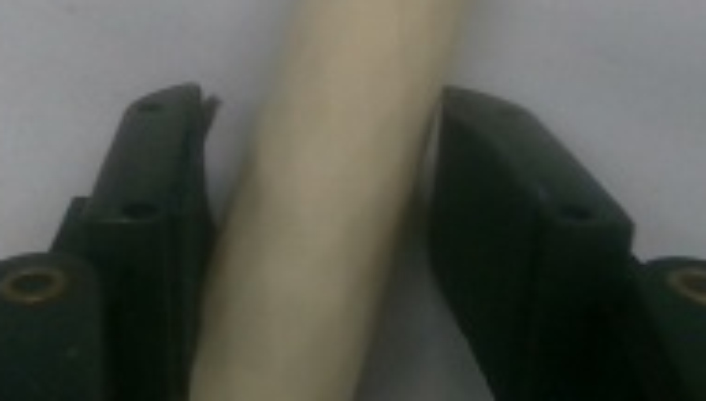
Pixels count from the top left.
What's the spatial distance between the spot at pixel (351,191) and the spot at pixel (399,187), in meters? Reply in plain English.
approx 0.006 m
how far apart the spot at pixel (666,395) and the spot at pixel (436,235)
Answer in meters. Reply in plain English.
Best guess: 0.037 m.
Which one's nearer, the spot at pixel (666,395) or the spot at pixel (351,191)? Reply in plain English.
The spot at pixel (666,395) is in front.
